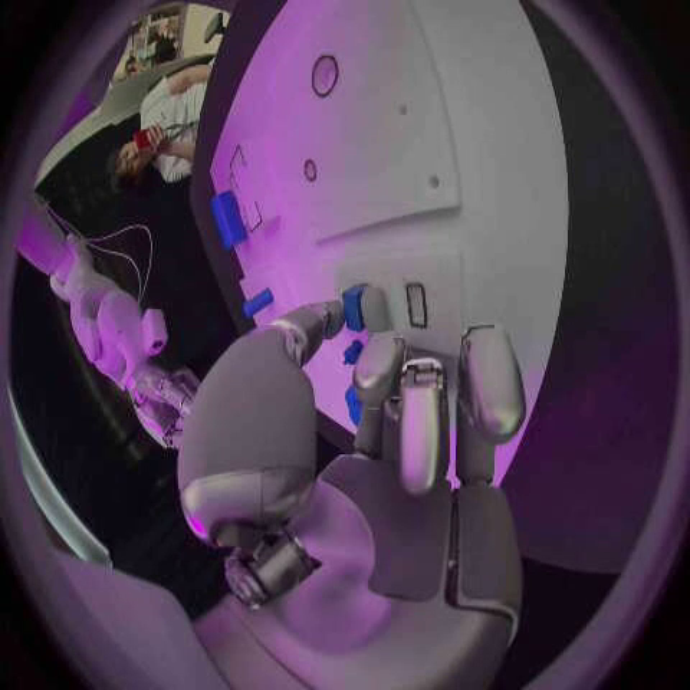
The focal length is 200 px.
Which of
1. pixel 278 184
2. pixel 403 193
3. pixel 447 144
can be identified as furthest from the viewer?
pixel 278 184

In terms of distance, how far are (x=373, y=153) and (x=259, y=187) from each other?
0.116m

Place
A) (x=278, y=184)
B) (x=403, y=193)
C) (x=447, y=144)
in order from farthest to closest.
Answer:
(x=278, y=184), (x=403, y=193), (x=447, y=144)

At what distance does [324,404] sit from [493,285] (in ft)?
0.924

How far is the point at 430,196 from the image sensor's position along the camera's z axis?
77 mm

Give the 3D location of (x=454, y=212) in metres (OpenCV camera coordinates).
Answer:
(0.052, -0.051, 0.078)

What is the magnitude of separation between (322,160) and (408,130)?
5.9cm

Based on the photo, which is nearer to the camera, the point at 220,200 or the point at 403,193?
the point at 403,193

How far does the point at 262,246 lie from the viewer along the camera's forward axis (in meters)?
0.211

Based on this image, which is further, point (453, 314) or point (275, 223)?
point (275, 223)

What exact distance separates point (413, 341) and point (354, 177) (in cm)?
8.9

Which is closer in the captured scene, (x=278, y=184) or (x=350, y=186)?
(x=350, y=186)

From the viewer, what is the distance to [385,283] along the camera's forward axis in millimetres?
118

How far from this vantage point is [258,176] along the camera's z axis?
140 mm

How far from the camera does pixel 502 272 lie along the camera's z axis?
0.074 metres

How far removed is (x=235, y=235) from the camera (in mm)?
213

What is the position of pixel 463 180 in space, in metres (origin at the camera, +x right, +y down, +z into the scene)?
(0.053, -0.060, 0.068)

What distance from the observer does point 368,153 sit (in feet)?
0.276

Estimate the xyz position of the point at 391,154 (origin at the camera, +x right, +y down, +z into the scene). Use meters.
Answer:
(0.022, -0.075, 0.078)

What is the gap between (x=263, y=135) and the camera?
12.1 centimetres

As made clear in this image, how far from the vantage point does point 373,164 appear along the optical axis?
86 millimetres

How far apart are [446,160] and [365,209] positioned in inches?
1.97

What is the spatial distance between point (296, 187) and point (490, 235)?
133mm
